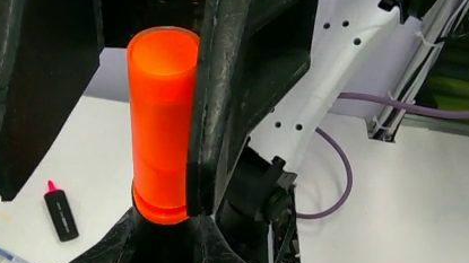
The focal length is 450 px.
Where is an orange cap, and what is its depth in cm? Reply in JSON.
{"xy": [163, 51], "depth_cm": 8.8}
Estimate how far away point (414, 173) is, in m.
0.72
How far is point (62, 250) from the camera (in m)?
0.54
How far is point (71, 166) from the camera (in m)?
0.64
